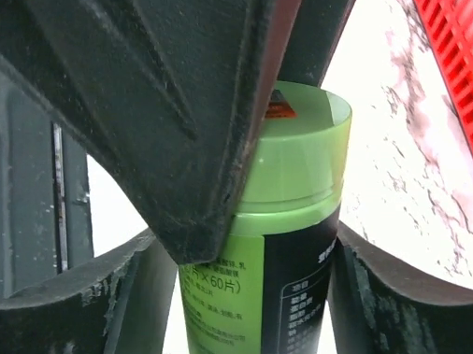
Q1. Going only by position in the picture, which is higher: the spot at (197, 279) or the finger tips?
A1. The finger tips.

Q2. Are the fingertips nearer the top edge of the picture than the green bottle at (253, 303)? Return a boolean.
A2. True.

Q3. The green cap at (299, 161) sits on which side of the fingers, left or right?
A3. Right.

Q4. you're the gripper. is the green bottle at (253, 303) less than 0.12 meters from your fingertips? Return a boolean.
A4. True

